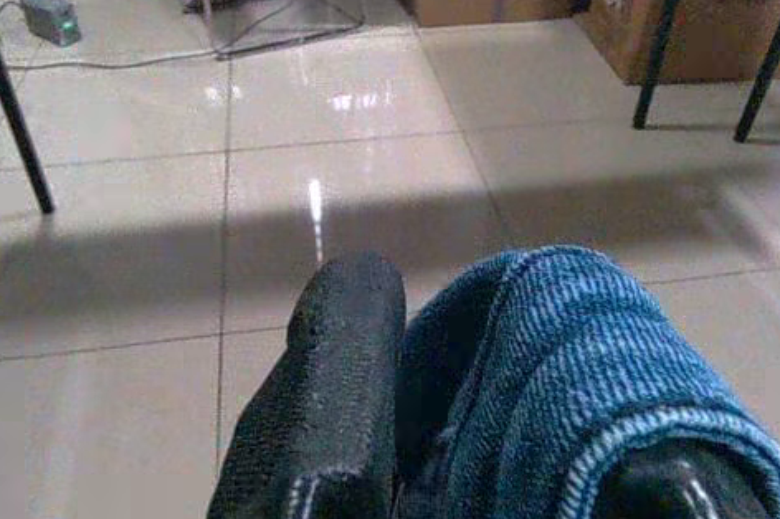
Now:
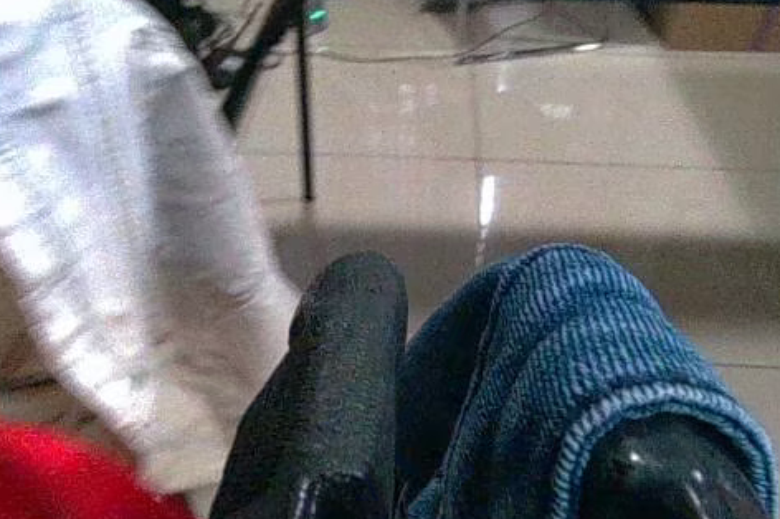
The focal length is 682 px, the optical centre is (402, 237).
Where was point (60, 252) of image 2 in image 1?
out of view
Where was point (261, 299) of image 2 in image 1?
out of view
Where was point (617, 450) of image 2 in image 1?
on the gripper
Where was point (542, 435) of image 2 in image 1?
on the gripper
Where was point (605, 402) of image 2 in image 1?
on the gripper
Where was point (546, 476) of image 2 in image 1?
on the gripper
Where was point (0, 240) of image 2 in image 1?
out of view
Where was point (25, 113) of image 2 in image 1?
out of view
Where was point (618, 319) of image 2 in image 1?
on the gripper
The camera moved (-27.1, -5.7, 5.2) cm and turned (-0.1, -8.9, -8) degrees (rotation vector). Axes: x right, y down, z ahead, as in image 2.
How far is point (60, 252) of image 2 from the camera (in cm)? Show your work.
In image 1: out of view, so can't triangulate
Depth ≈ 23.9 cm
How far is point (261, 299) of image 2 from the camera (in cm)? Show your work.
In image 1: out of view, so can't triangulate
Depth ≈ 42.6 cm
